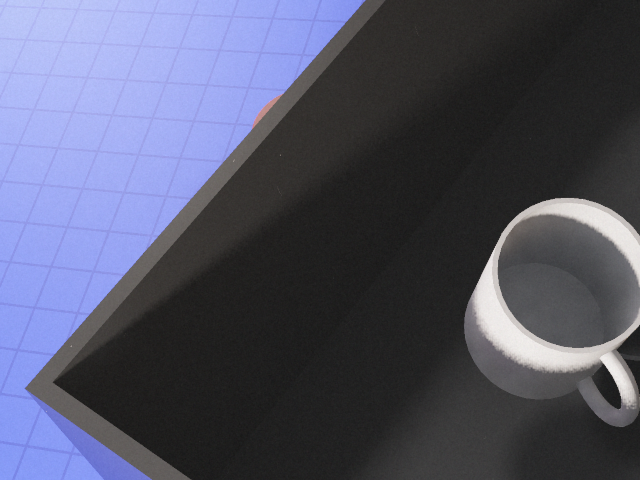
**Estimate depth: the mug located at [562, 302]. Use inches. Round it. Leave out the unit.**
35

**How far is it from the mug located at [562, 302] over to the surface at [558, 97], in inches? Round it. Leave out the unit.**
10

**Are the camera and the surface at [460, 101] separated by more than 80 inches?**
nope

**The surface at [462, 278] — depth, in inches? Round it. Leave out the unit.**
40

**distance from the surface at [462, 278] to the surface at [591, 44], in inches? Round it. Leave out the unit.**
9

